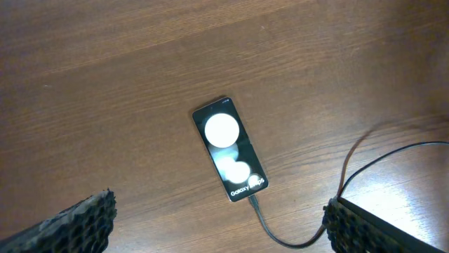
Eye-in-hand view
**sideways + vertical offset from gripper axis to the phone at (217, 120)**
It's 12 mm left and 84 mm down.

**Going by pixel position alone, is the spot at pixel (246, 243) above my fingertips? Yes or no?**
No.

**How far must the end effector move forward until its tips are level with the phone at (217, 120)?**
273 mm more.

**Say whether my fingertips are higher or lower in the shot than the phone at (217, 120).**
In the shot, the fingertips appear lower than the phone at (217, 120).

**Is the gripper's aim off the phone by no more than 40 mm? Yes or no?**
No.

